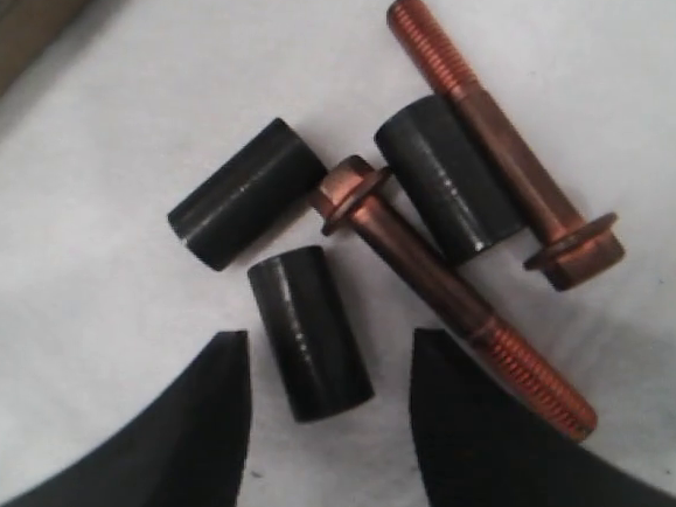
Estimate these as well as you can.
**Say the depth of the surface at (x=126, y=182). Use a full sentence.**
Looking through the camera, the surface at (x=126, y=182) is about 0.139 metres away.

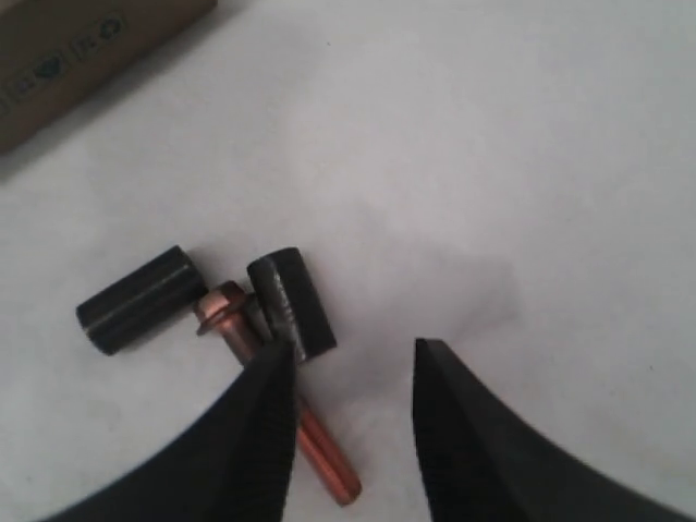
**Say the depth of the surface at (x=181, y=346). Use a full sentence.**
Looking through the camera, the surface at (x=181, y=346) is about 0.167 metres away.

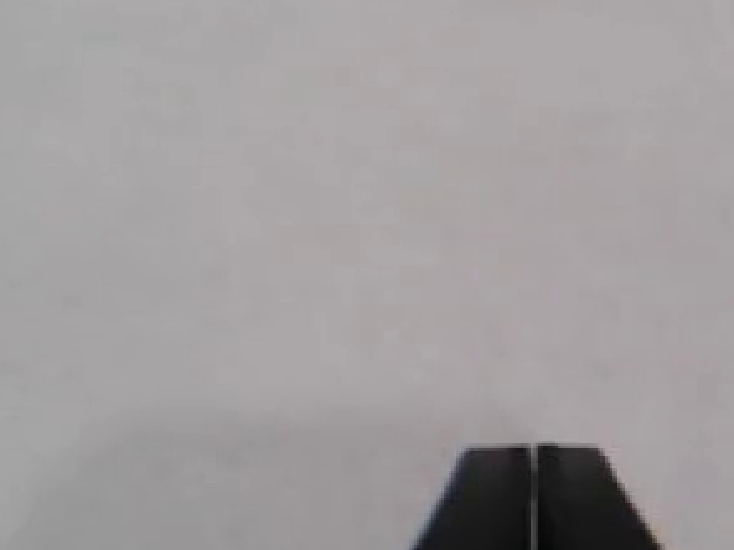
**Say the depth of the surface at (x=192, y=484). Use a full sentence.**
Looking through the camera, the surface at (x=192, y=484) is about 0.219 metres away.

